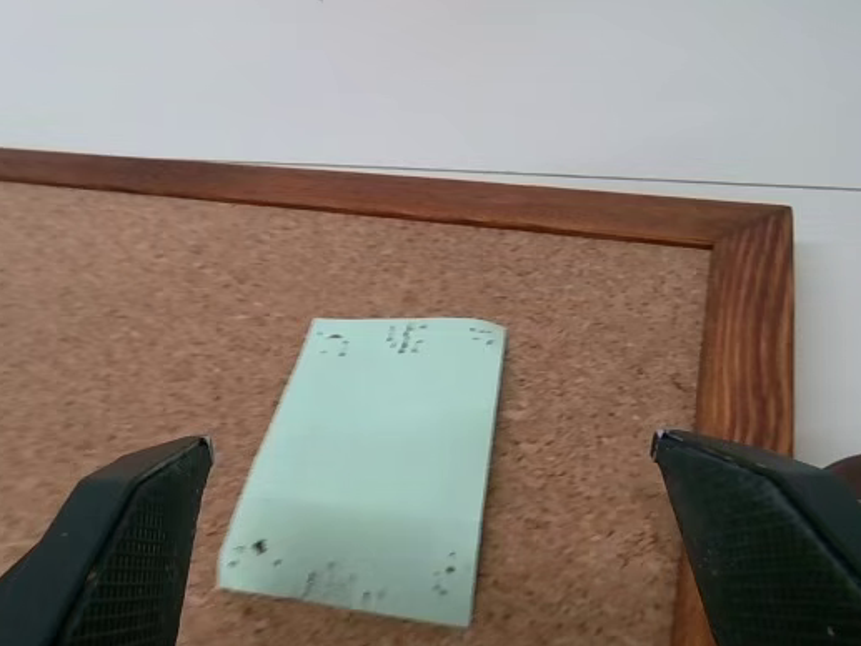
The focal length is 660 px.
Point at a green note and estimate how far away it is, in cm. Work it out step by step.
Location: (373, 467)
Edge pixels: (260, 447), (488, 476)
Span in the image = √((488 − 260)² + (476 − 447)²) = 230 px
Real span ≈ 5.0 cm
Distance = focal length × real span ÷ span in the image = 660 × 5.0 ÷ 230 = 14.3 cm
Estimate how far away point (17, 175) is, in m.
0.239
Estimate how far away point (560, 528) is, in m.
0.124
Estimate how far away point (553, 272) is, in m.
0.166
